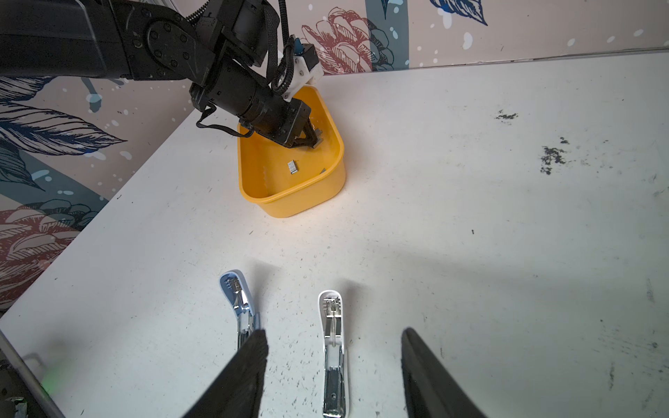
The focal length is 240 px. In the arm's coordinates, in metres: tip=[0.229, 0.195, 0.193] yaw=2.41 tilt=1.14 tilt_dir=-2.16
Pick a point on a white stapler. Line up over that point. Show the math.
White stapler: pixel (333, 344)
Going straight down, the gripper lands at: (385, 373)
Gap right in the image ~ -0.050 m
Gap up in the image ~ 0.025 m
Image right, in the arm's axes = (cos(yaw), sin(yaw)) = (cos(2.41), sin(2.41)) = (-0.744, 0.668)
Image up, in the arm's axes = (-sin(yaw), cos(yaw)) = (-0.668, -0.744)
Move = gap right * image right + gap up * image up = -0.050 * (-0.744, 0.668) + 0.025 * (-0.668, -0.744) = (0.021, -0.052) m
New position = tip + move = (0.229, 0.195) + (0.021, -0.052) = (0.250, 0.143) m
Distance to move = sqrt(0.021**2 + (-0.052)**2) = 0.056 m
Already lined up (within 0.02 m)? 0.056 >= 0.02, so no
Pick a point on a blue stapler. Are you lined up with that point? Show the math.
Blue stapler: pixel (240, 307)
Going straight down, the gripper lands at: (385, 373)
Gap right in the image ~ -0.164 m
Gap up in the image ~ 0.065 m
Image right, in the arm's axes = (cos(yaw), sin(yaw)) = (cos(2.41), sin(2.41)) = (-0.744, 0.668)
Image up, in the arm's axes = (-sin(yaw), cos(yaw)) = (-0.668, -0.744)
Move = gap right * image right + gap up * image up = -0.164 * (-0.744, 0.668) + 0.065 * (-0.668, -0.744) = (0.079, -0.158) m
New position = tip + move = (0.229, 0.195) + (0.079, -0.158) = (0.308, 0.037) m
Distance to move = sqrt(0.079**2 + (-0.158)**2) = 0.177 m
Lined up (within 0.02 m)? 0.177 >= 0.02, so no
